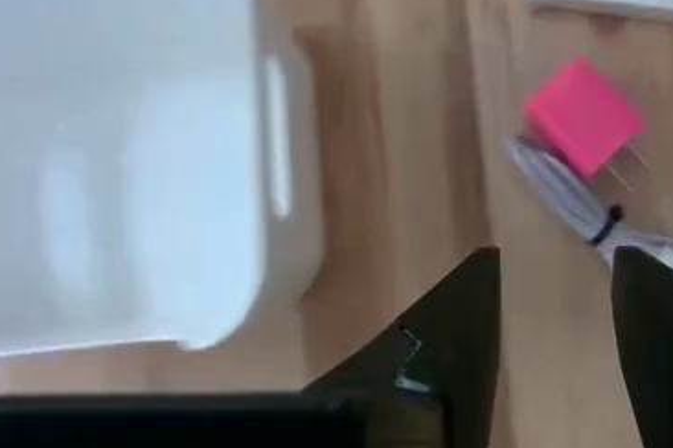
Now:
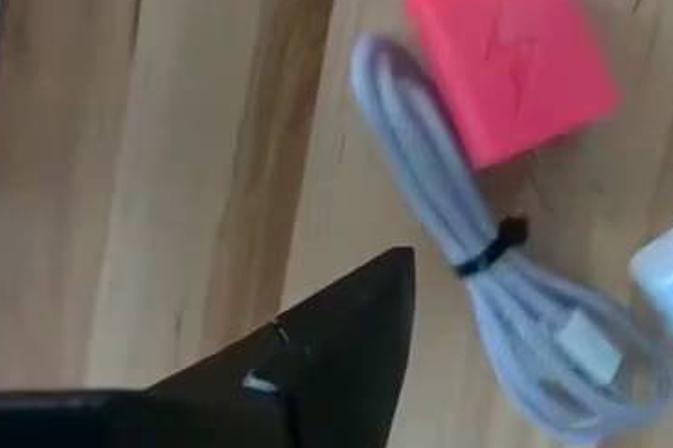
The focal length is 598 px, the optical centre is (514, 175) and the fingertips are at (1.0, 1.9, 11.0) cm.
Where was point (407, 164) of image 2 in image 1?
[553, 192]
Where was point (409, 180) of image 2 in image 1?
[554, 196]
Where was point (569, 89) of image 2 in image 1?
[619, 122]
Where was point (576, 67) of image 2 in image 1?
[619, 111]
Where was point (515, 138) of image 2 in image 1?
[600, 157]
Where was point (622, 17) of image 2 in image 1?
[633, 83]
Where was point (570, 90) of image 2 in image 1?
[620, 122]
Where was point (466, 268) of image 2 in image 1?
[596, 239]
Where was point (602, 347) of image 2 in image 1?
out of view
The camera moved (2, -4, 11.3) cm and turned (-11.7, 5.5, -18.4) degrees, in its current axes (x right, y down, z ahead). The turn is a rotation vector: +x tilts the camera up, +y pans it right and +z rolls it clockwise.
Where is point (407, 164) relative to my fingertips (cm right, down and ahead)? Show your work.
Same point in image 1: (553, 192)
Lens distortion: small
With the camera's turn undone = (553, 192) rotated by (11.7, -5.5, 18.4) degrees = (509, 73)
Disparity in x = 509 − 407 = 102 px
Pixels from centre = 509 − 514 = -5 px
Depth = (focal length × move right − pixels from centre × move ahead) / disparity = (598 × 2 − (-5) × 11.3) / 102 = (1196 − (-56.5)) / 102 = 1252.5 / 102 = 12.3 cm
Right of the camera = (x − centre x) × depth / focal length = (407 − 514) × 12.3 / 598 = -2.2 cm
Down from the camera = (y − centre y) × depth / focal length = (164 − 175) × 12.3 / 598 = -0.2 cm
From the fingertips = (right, down, depth) − fingertips = (-2.2, -0.2, 12.3) − (1.0, 1.9, 11.0) = (-3.2, -2.1, 1.3) cm
Would closing now pinch that exact spot? no
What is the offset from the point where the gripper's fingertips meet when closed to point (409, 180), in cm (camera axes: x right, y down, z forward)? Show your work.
Same point in image 1: (554, 196)
Lens distortion: small
With the camera's turn undone = (554, 196) rotated by (11.7, -5.5, 18.4) degrees = (508, 78)
Disparity in y = 78 − 180 = -102 px
Pixels from centre = 78 − 175 = -97 px
Depth = (focal length × move down − pixels from centre × move ahead) / disparity = (598 × (-4) − (-97) × 11.3) / (-102) = (-2392 − (-1096.1)) / (-102) = -1295.9 / (-102) = 12.7 cm
Right of the camera = (x − centre x) × depth / focal length = (409 − 514) × 12.7 / 598 = -2.2 cm
Down from the camera = (y − centre y) × depth / focal length = (180 − 175) × 12.7 / 598 = 0.1 cm
From the fingertips = (right, down, depth) − fingertips = (-2.2, 0.1, 12.7) − (1.0, 1.9, 11.0) = (-3.2, -1.8, 1.7) cm
Would closing now pinch that exact spot? no
